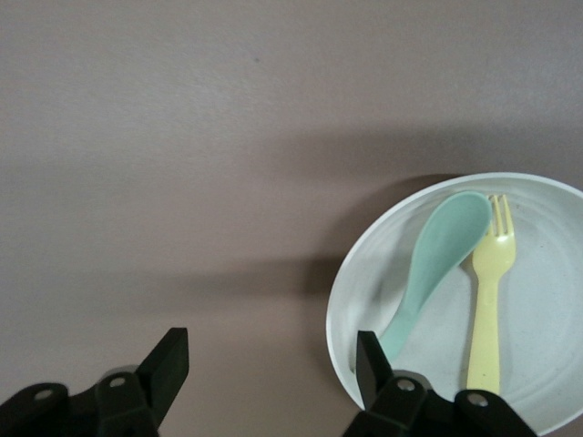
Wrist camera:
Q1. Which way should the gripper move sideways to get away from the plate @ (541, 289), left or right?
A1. left

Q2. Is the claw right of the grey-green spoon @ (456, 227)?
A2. no

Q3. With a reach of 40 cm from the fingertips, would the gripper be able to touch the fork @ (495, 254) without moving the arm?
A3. yes

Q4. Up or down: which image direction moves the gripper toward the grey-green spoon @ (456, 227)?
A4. up

